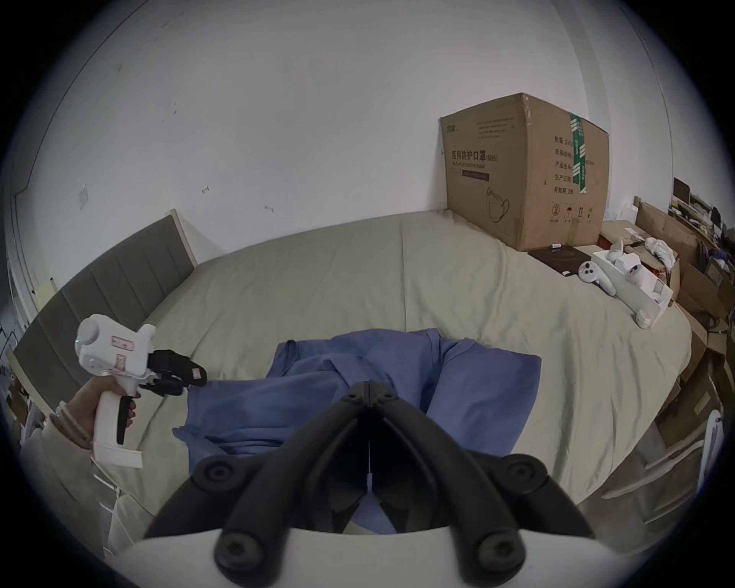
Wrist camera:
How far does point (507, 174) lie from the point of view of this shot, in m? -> 0.527 m
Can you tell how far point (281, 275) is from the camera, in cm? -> 64.8 cm
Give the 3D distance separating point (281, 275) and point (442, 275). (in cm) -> 47.2 cm
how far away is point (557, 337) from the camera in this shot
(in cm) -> 28.8 cm
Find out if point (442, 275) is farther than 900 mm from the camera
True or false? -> False
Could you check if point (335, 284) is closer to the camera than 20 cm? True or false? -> False
